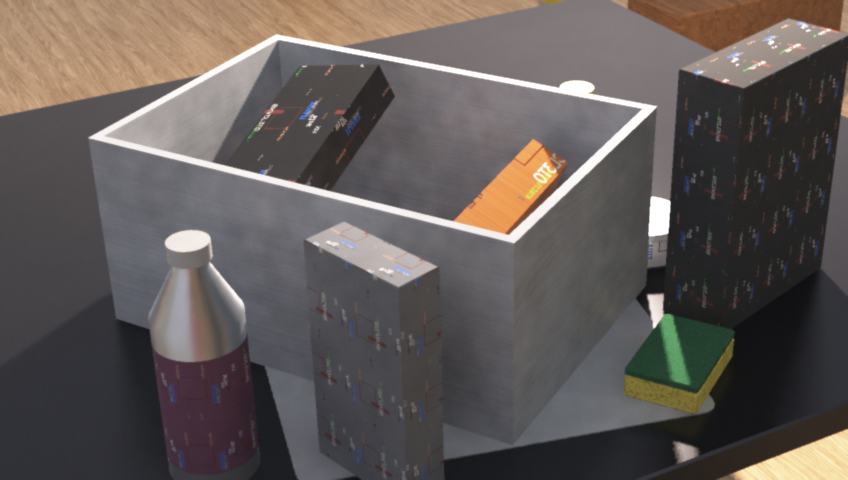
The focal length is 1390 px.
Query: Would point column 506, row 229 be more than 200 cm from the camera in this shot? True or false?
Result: false
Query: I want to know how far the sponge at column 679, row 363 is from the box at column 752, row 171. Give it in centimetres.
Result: 16.3
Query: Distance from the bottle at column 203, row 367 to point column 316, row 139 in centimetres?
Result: 27.3
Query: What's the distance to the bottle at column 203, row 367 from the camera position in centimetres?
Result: 93.5
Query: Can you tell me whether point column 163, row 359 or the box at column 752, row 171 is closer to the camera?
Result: point column 163, row 359
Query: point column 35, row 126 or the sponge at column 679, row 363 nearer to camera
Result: sponge at column 679, row 363
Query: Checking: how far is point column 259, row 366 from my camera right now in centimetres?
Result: 112.4
